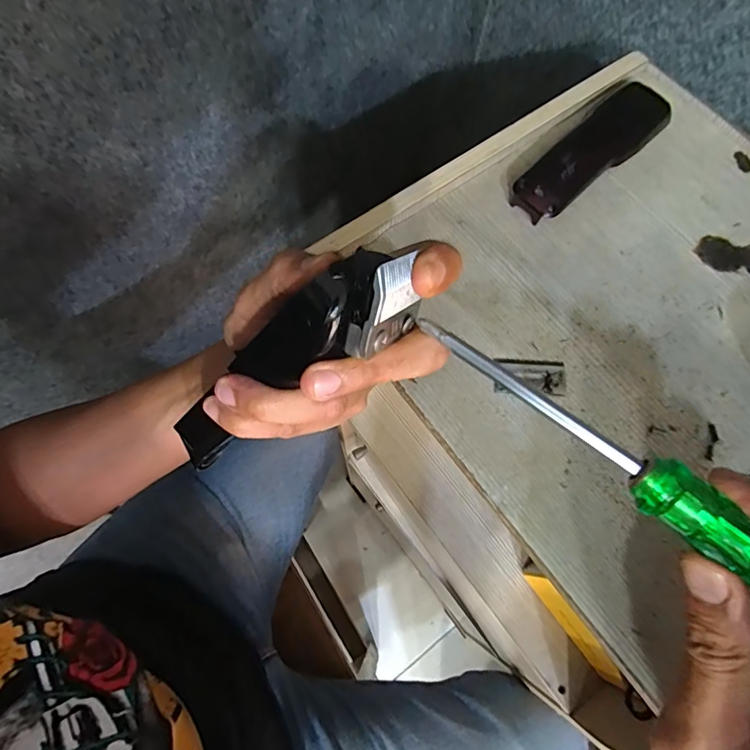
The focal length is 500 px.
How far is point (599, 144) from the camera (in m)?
0.322
